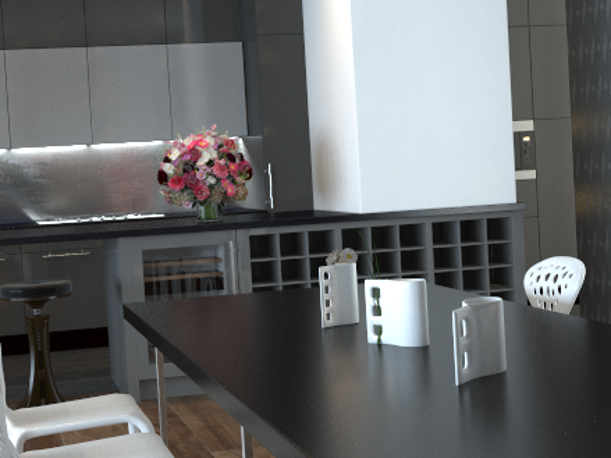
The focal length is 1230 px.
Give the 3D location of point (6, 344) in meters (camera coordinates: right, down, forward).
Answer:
(-2.10, 0.81, 8.62)

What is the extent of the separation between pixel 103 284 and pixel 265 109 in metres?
1.73

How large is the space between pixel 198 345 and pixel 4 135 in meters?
5.83

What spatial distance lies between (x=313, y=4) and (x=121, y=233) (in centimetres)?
198

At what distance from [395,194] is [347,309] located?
317 centimetres

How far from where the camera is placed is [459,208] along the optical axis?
23.1ft

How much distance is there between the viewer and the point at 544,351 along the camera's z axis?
311 centimetres

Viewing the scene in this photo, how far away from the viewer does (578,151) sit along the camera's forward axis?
8233 mm

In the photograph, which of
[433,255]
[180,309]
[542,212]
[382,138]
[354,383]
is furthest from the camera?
[542,212]

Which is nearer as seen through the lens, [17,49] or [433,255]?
[433,255]

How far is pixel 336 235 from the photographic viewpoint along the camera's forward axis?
6.89 metres

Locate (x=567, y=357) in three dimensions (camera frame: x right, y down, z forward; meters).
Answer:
(0.63, 0.31, 3.01)

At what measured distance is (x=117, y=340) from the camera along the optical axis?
699 cm

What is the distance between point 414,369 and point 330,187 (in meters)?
4.52

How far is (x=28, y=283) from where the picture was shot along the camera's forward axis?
6.43 m

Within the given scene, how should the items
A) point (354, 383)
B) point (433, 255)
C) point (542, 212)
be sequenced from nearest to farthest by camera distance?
point (354, 383) < point (433, 255) < point (542, 212)

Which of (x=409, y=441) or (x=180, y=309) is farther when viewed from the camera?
(x=180, y=309)

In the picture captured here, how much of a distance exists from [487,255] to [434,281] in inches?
15.8

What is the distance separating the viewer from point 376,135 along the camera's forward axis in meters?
6.89

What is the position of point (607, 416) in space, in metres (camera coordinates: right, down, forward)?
(0.56, 0.35, 2.33)

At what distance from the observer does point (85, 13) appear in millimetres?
9070

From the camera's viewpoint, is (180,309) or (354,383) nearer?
(354,383)

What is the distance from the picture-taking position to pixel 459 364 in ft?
8.95
